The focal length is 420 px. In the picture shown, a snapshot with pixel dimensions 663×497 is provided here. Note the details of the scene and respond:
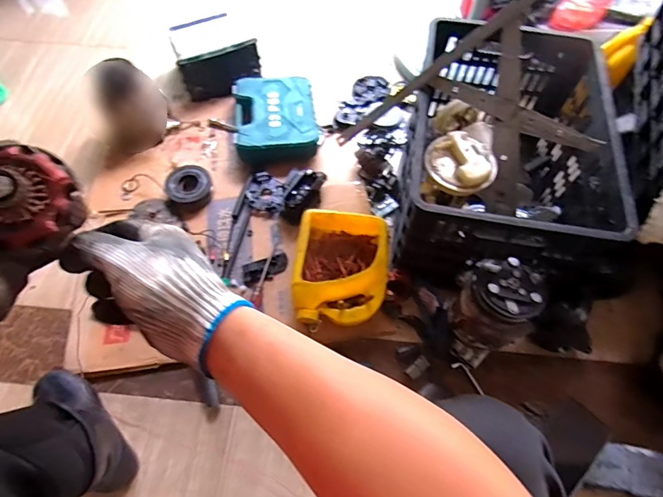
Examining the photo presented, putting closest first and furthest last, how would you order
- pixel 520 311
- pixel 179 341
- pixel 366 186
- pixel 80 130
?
pixel 179 341, pixel 520 311, pixel 366 186, pixel 80 130

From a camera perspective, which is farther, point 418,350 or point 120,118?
point 120,118

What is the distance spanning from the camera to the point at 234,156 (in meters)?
1.054

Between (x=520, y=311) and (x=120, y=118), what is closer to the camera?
(x=520, y=311)

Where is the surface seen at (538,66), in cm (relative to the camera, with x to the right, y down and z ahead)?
(47.9, -42.2, 97.5)

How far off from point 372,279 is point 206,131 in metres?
0.627

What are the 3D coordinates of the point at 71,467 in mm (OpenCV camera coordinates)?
(-298, 252, 483)

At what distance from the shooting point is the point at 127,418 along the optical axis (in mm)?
760

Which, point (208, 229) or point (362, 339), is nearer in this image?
point (362, 339)

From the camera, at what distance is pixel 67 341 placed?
80.5 centimetres

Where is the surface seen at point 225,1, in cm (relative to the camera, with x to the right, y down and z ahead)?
(-36.1, -84.4, 143.8)

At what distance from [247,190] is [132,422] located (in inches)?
20.81

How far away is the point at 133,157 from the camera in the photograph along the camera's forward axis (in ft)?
3.435

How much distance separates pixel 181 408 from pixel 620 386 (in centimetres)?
84.4

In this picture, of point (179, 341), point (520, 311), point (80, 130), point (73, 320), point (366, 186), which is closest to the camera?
point (179, 341)

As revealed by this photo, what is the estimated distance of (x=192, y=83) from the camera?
111.8 centimetres

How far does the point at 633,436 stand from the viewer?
0.814m

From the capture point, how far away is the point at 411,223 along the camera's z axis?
742 millimetres

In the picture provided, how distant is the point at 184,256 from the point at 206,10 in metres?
1.416

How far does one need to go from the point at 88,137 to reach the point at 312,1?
119.6 cm

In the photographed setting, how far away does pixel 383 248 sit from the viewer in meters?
0.824

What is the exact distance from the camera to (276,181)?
1.000 m

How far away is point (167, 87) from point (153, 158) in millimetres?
265
